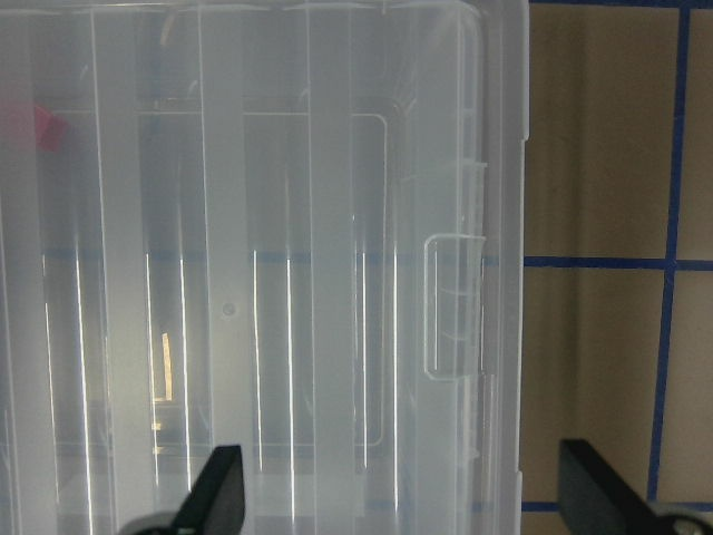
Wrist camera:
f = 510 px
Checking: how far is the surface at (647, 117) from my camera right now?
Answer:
47.3 centimeters
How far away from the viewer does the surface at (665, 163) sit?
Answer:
47.7 centimeters
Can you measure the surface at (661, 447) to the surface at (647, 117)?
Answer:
31.6 centimeters
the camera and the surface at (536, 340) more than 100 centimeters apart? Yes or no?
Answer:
No
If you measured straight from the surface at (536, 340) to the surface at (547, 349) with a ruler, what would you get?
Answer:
1.4 centimeters
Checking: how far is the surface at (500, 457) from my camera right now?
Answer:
30.5 centimeters
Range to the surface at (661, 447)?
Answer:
49.9 centimeters
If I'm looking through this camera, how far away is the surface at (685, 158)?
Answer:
47.7 centimeters
